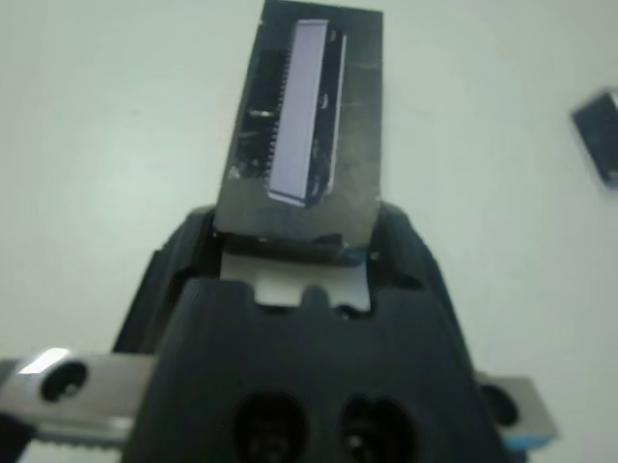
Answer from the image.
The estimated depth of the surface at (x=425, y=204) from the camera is 12.8 cm.
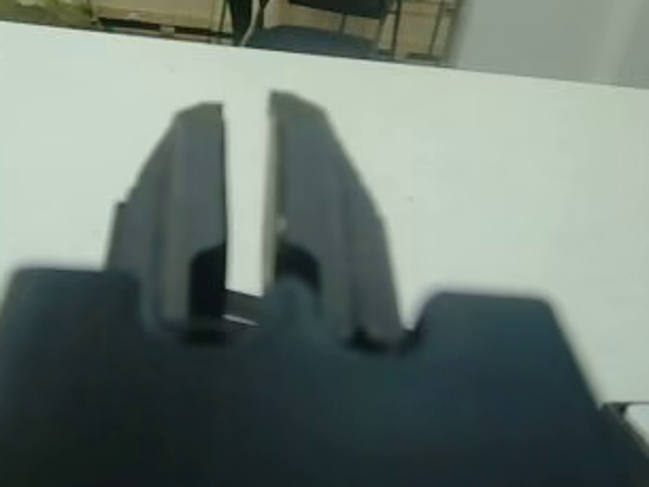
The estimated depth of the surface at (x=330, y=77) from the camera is 59.2 cm.
